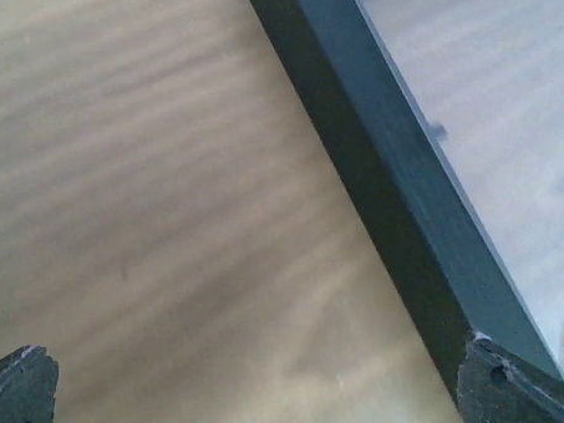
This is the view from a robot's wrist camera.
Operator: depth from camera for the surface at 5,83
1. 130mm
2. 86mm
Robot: 1
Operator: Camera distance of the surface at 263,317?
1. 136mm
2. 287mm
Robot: 1
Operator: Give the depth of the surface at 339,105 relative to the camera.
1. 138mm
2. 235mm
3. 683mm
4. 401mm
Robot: 1
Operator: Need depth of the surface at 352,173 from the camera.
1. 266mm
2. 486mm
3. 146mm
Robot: 3
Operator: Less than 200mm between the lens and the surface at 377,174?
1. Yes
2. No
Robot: 1
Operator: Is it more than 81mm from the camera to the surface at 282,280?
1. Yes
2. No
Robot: 1
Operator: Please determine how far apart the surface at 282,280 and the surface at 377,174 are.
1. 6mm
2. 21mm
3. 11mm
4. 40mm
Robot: 4
